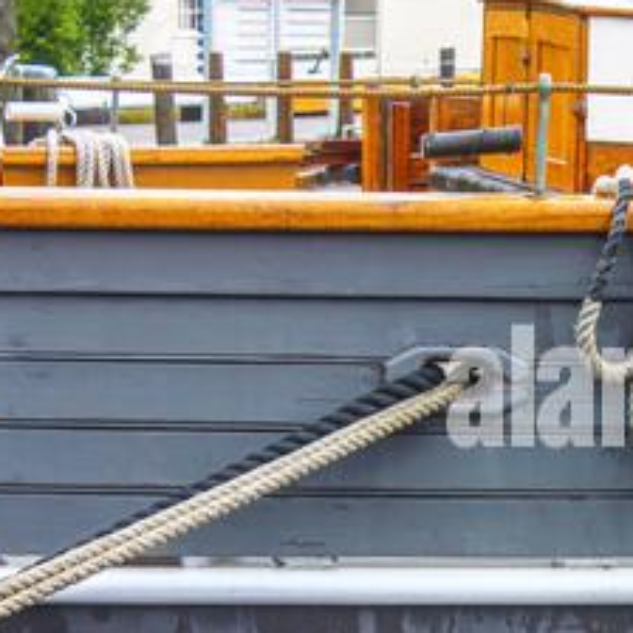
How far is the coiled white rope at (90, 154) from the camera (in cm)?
559.4
